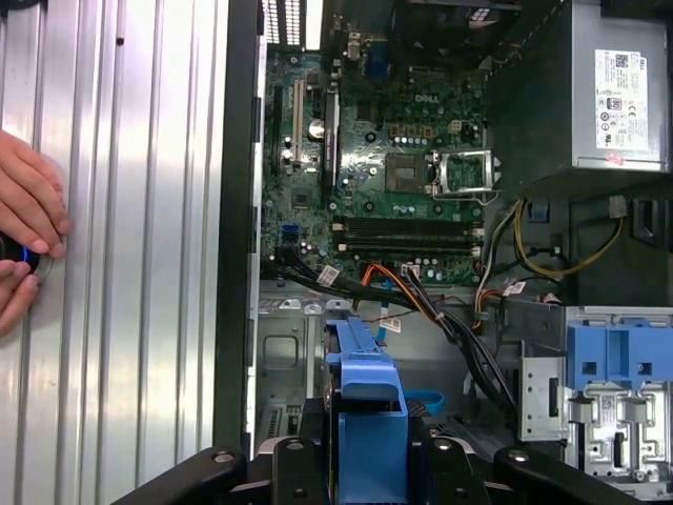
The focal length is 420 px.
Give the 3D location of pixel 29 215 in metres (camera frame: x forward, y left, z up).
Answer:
(0.405, 0.298, 0.041)

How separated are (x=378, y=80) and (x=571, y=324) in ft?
1.01

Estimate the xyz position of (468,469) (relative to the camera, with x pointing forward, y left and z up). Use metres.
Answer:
(0.097, -0.031, -0.050)

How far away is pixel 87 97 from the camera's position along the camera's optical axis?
17.56 inches

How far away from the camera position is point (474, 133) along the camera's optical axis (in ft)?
1.48

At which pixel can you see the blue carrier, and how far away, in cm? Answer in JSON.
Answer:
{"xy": [366, 397], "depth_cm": 12.2}

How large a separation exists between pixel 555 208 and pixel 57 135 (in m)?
0.55

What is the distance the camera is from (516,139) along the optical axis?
400 millimetres

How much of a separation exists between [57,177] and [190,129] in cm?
14.9

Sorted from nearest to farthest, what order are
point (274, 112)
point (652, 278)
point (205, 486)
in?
1. point (205, 486)
2. point (652, 278)
3. point (274, 112)

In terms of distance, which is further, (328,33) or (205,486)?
(328,33)

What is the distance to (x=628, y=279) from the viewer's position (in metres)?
0.38

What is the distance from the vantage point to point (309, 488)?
8.6 centimetres

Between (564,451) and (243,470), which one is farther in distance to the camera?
(564,451)

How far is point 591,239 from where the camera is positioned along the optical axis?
433 millimetres

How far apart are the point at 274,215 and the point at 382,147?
0.445 feet

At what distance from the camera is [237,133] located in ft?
0.92

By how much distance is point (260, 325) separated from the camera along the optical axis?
1.455ft
